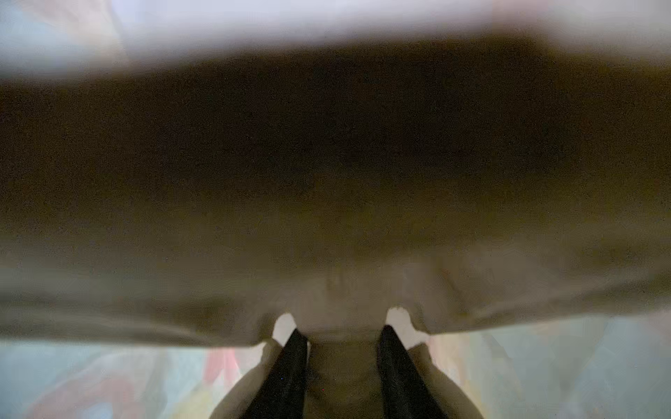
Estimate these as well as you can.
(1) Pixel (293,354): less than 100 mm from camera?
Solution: yes
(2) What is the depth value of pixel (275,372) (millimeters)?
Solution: It's roughly 69 mm from the lens.
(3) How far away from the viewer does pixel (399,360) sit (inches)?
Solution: The depth is 3.0 in.
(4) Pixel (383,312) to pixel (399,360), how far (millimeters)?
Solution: About 26 mm, straight-line.
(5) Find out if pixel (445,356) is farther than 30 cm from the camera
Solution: no
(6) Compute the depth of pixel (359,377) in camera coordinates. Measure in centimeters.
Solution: The camera is 8.6 cm from pixel (359,377).
